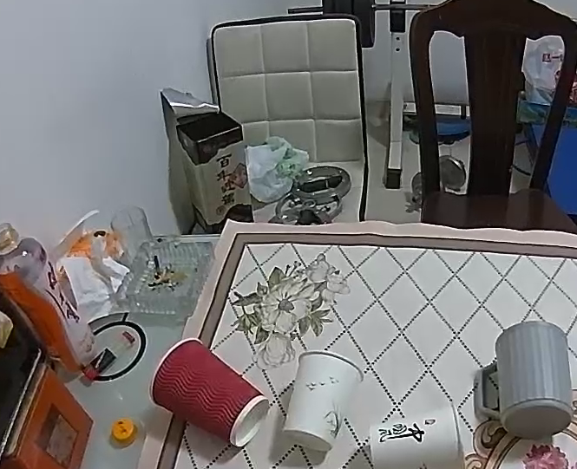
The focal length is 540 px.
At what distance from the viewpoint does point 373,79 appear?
2.42 meters

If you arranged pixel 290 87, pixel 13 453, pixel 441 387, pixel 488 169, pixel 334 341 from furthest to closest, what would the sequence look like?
pixel 290 87 → pixel 488 169 → pixel 334 341 → pixel 441 387 → pixel 13 453

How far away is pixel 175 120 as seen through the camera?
1.22 meters

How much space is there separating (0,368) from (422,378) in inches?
19.32

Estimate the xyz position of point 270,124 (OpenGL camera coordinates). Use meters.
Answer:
(-0.055, 0.320, -1.524)

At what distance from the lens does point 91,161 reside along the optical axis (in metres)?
0.93

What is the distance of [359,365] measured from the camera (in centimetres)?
61.8

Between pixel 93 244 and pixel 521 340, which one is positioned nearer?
pixel 521 340

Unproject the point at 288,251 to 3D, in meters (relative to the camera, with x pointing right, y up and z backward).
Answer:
(0.000, -0.026, -0.791)

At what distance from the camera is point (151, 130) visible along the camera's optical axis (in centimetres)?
115.2

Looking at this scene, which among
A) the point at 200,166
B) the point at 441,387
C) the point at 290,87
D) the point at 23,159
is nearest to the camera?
the point at 441,387

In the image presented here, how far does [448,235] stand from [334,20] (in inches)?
32.50

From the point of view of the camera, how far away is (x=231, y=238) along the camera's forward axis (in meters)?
0.83

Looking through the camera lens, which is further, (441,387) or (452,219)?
(452,219)

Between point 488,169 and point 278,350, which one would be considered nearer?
point 278,350

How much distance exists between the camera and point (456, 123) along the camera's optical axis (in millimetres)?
2321

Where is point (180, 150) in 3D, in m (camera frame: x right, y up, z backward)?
(-0.258, 0.206, -1.252)

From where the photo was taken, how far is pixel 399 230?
0.79 m

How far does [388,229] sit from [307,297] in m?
0.18

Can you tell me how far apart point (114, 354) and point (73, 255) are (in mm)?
166

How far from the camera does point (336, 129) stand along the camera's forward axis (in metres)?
1.49

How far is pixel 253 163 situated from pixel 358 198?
0.28 metres

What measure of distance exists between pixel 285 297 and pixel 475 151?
2.735 feet
